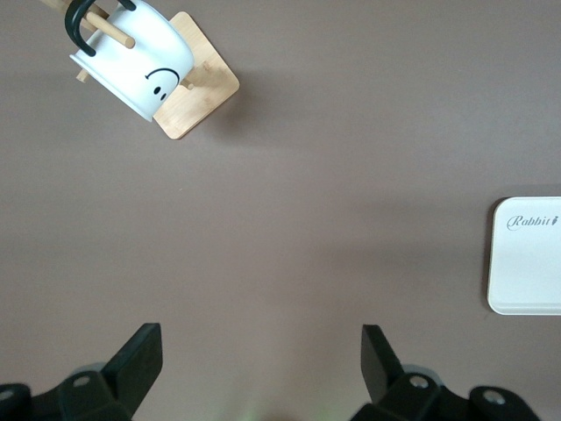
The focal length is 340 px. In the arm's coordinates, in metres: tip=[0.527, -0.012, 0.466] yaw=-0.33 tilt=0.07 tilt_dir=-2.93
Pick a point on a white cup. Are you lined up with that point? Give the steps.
White cup: at (143, 74)
Going straight down, the gripper lands at: (292, 216)
Error right in the image ≈ -0.132 m
Error up in the image ≈ 0.179 m
Image right, in the arm's axes = (cos(yaw), sin(yaw)) = (cos(-0.33), sin(-0.33)) = (0.946, -0.324)
Image up, in the arm's axes = (-sin(yaw), cos(yaw)) = (0.324, 0.946)
Move = error right × image right + error up × image up = -0.132 × (0.946, -0.324) + 0.179 × (0.324, 0.946) = (-0.067, 0.212) m
New position = tip + move = (0.527, -0.012) + (-0.067, 0.212) = (0.460, 0.200) m
Distance to move = √((-0.067)² + 0.212²) = 0.222 m
Lined up (within 0.02 m)? 0.222 ≥ 0.02, so no
